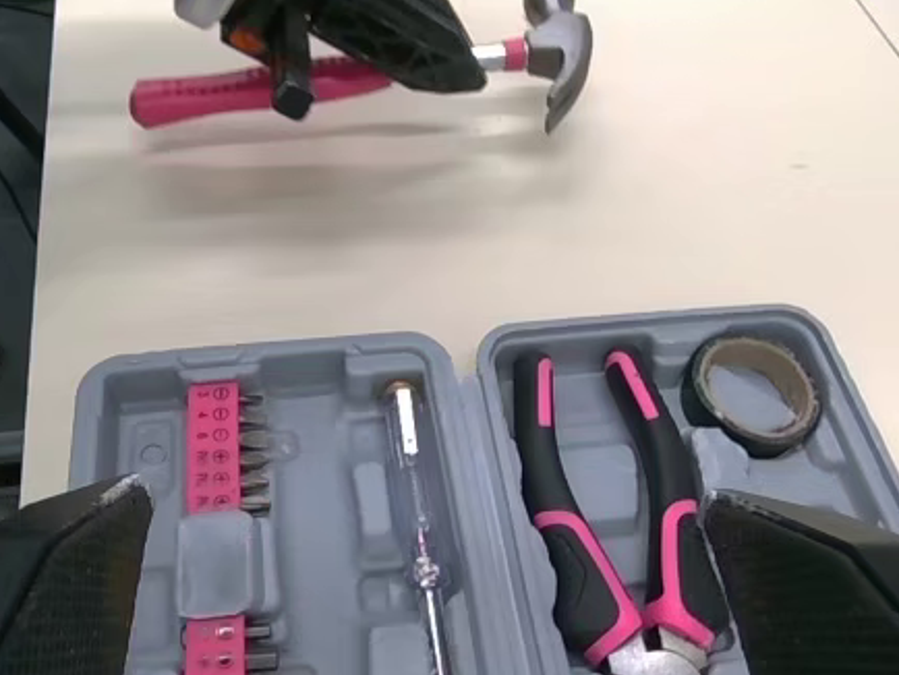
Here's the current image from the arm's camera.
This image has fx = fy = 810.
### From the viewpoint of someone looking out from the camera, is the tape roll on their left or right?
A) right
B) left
A)

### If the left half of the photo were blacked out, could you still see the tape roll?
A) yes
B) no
A)

